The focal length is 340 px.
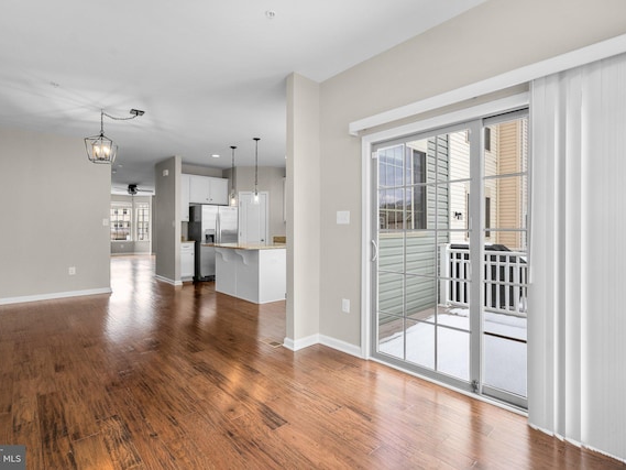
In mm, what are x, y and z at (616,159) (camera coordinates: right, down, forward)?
(1558, -390, 1796)

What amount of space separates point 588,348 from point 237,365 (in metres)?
2.43

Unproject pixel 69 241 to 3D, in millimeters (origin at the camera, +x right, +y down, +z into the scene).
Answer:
(-4148, 113, 5626)

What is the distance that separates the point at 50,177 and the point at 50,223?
0.76m

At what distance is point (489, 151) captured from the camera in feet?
8.00

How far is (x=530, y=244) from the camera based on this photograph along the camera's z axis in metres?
2.06

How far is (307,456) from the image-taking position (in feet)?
5.80

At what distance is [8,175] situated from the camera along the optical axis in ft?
16.5

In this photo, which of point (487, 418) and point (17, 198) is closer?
point (487, 418)

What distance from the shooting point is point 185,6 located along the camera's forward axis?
2.30m

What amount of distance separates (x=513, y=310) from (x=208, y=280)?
6438mm

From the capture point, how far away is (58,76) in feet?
10.8

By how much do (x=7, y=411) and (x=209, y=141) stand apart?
4719 millimetres

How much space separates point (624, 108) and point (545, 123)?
327mm

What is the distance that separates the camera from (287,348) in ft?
11.0

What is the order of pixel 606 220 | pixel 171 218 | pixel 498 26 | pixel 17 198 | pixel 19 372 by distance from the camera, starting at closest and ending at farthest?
pixel 606 220 → pixel 498 26 → pixel 19 372 → pixel 17 198 → pixel 171 218

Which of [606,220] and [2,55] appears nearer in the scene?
[606,220]

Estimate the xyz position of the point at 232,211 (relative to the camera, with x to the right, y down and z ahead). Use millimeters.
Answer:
(-1964, -561, 8178)

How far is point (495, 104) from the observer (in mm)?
2245

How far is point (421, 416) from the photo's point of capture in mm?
2160

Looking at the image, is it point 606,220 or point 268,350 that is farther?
point 268,350

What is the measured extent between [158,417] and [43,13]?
2.88 m

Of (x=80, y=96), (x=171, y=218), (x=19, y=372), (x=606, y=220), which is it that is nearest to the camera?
(x=606, y=220)
